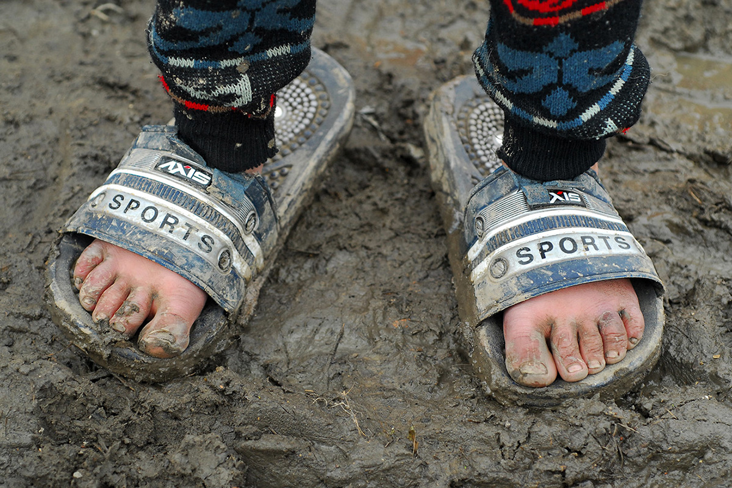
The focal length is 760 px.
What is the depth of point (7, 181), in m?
0.478
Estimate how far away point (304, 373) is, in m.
0.406
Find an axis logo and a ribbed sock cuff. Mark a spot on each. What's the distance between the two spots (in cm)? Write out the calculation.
Axis logo: pixel (184, 171), depth ≈ 40.8 cm
Ribbed sock cuff: pixel (546, 153), depth ≈ 39.9 cm
Difference in the image plane ≈ 19.2 cm
Depth difference = 40.8 - 39.9 = 0.9 cm
Straight-line distance = √(difference in the image plane² + depth difference²) = √(19.2² + 0.9²) = 19.2 cm
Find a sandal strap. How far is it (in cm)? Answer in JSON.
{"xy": [183, 215], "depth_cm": 39.6}
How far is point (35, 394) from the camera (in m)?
0.366
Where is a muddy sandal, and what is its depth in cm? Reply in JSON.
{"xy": [201, 222], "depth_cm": 39.8}
